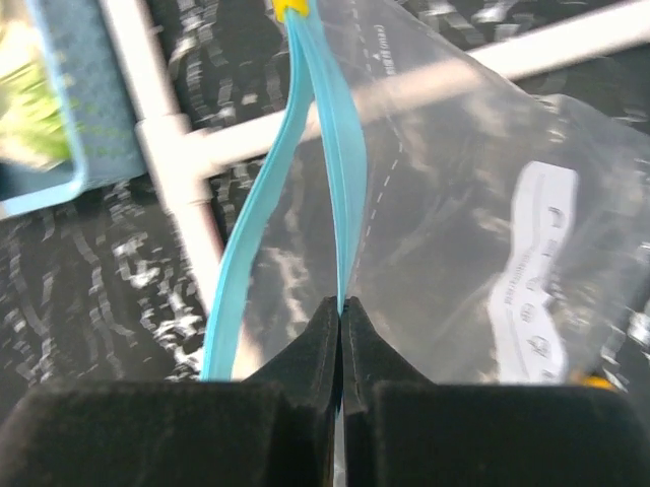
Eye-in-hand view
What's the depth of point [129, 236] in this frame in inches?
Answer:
14.7
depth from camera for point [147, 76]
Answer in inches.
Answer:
12.5
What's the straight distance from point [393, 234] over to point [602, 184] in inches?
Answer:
5.8
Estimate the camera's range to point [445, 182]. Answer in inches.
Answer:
12.3
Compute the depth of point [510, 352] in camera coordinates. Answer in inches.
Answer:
12.4
